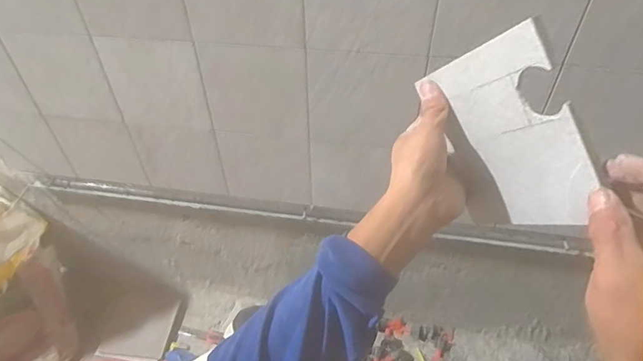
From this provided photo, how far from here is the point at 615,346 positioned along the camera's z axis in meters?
0.28

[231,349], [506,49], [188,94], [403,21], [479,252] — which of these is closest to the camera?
[506,49]

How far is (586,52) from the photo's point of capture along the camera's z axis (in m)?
0.52

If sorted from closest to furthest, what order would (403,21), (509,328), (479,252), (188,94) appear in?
1. (403,21)
2. (188,94)
3. (479,252)
4. (509,328)

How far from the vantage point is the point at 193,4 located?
55.7 centimetres

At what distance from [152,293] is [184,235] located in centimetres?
25.4

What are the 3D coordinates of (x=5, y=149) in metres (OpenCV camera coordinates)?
(-0.609, -0.059, 0.852)

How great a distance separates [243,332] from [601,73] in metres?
0.48

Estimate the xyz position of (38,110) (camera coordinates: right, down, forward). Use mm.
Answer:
(-468, -115, 733)

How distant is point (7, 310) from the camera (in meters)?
0.93

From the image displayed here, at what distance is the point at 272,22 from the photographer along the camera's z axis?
55.9 cm

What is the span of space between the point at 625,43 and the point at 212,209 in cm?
68.6

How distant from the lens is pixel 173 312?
1.08 meters

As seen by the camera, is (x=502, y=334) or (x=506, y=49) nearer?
(x=506, y=49)

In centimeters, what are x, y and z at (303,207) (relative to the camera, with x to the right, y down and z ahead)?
(-3.3, 4.9, 80.8)

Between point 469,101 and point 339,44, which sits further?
point 339,44

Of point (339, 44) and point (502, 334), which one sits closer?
point (339, 44)

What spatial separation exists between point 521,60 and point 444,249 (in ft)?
1.86

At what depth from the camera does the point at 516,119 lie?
0.35 meters

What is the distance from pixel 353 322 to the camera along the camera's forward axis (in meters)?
0.37

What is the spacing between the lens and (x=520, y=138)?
1.167ft

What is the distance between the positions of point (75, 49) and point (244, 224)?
0.43 meters

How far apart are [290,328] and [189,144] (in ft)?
1.52
